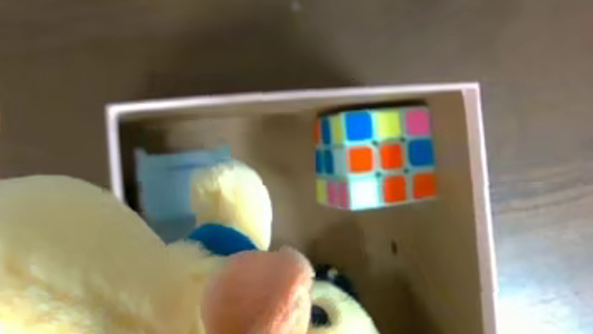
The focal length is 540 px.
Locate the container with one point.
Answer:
(483,249)

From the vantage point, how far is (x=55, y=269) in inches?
3.63

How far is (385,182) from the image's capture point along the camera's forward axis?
1.042 feet

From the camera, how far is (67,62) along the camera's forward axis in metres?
0.327

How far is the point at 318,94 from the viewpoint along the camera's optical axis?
0.265 meters

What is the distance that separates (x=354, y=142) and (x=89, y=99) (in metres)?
0.165

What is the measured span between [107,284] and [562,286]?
410 mm

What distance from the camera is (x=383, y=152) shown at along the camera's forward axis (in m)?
0.317

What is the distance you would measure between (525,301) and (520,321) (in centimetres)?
1.5

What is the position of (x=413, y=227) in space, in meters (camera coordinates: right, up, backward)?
(0.077, -0.040, -0.364)

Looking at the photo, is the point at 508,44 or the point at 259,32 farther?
the point at 508,44

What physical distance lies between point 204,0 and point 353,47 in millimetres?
106

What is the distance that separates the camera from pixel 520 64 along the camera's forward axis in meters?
0.417

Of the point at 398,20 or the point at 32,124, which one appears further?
the point at 398,20

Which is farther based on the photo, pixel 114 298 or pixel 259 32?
pixel 259 32

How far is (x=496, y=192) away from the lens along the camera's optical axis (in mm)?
409

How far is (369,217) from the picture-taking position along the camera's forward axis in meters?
0.378

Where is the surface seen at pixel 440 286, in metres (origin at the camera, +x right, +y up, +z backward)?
(0.087, -0.073, -0.337)
